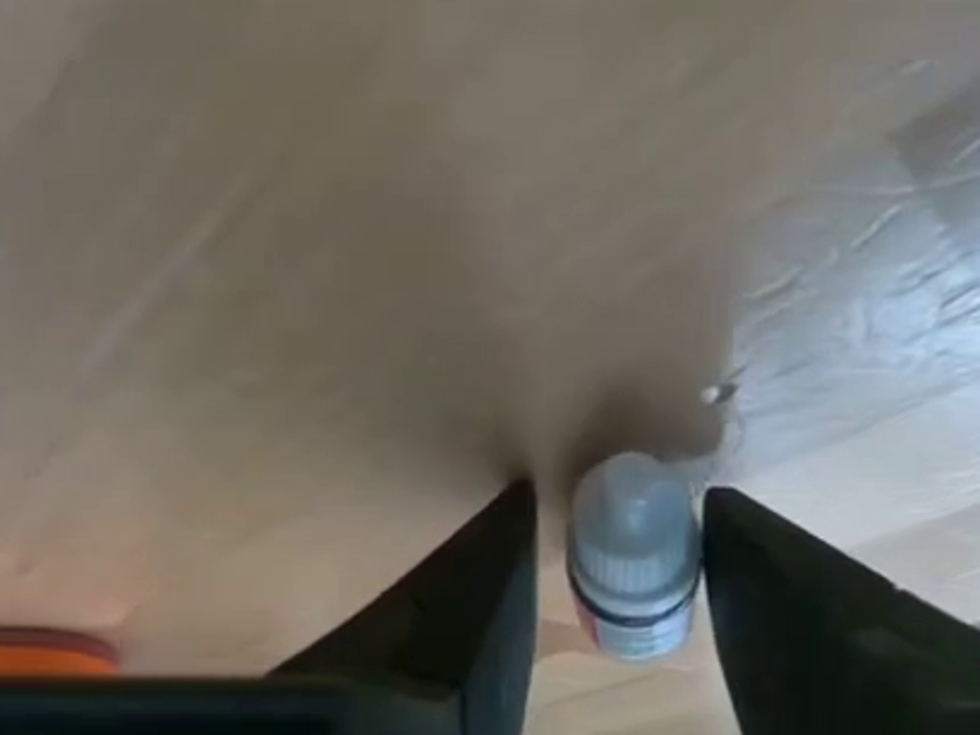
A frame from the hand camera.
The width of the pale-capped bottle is 1.7 centimetres.
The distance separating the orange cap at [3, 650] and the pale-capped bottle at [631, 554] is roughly 10.6 centimetres.
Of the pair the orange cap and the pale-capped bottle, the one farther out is the orange cap.
